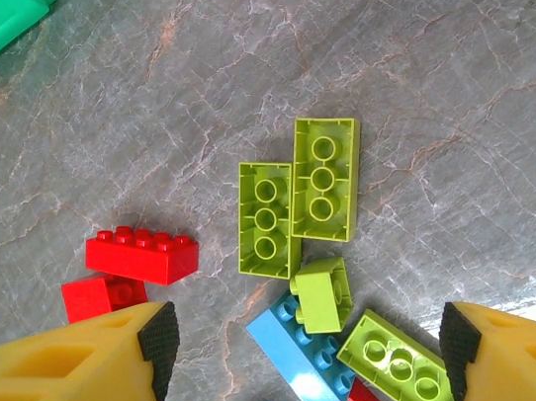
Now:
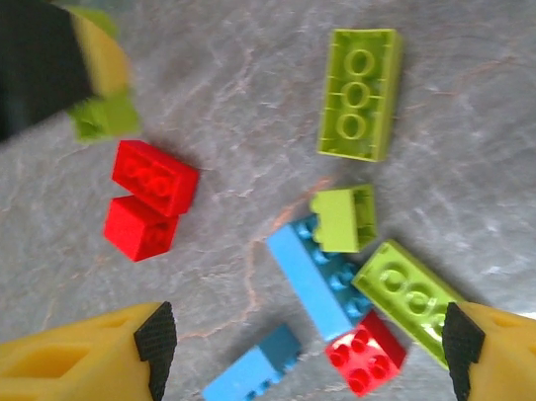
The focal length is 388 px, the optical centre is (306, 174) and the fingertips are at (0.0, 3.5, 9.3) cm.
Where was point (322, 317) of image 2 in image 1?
[311, 398]
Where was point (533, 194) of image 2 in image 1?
[490, 256]
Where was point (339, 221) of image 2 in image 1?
[320, 303]
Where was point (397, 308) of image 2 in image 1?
[380, 376]
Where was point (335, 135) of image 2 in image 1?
[305, 217]
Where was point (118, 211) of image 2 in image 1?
[71, 297]
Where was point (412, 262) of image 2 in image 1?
[391, 329]
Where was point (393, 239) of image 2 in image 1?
[369, 309]
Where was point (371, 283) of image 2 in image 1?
[353, 355]
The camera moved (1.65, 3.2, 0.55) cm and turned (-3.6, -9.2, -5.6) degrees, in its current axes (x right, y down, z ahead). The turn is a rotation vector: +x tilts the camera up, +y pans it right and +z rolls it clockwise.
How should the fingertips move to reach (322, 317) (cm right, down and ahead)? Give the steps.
In image 1: (311, 398)
Lens distortion: small
Corrected for the turn = (311, 398) rotated by (3.6, 9.2, 5.6) degrees = (352, 371)
Shift in y = 371 − 317 = 54 px
Pixels from centre = 371 − 174 = 197 px
Depth = (focal length × move down − pixels from centre × move ahead) / shift = (388 × 3.2 − 197 × 0.55) / 54 = (1241.6 − 108.35) / 54 = 1133.25 / 54 = 21.0 cm
Right of the camera = (x − centre x) × depth / focal length = (322 − 306) × 21.0 / 388 = 0.9 cm
Down from the camera = (y − centre y) × depth / focal length = (317 − 174) × 21.0 / 388 = 7.7 cm
Offset = (right, down, depth) − fingertips = (0.9, 7.7, 21.0) − (0.0, 3.5, 9.3) = (0.9, 4.2, 11.7) cm
Between the fingers? no
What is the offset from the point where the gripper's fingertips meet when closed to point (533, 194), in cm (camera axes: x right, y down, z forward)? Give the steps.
In image 1: (490, 256)
Lens distortion: small
Corrected for the turn = (490, 256) rotated by (3.6, 9.2, 5.6) degrees = (561, 259)
Shift in y = 259 − 194 = 65 px
Pixels from centre = 259 − 174 = 85 px
Depth = (focal length × move down − pixels from centre × move ahead) / shift = (388 × 3.2 − 85 × 0.55) / 65 = (1241.6 − 46.75) / 65 = 1194.85 / 65 = 18.4 cm
Right of the camera = (x − centre x) × depth / focal length = (533 − 306) × 18.4 / 388 = 10.8 cm
Down from the camera = (y − centre y) × depth / focal length = (194 − 174) × 18.4 / 388 = 0.9 cm
Offset = (right, down, depth) − fingertips = (10.8, 0.9, 18.4) − (0.0, 3.5, 9.3) = (10.8, -2.6, 9.1) cm
Between the fingers? no
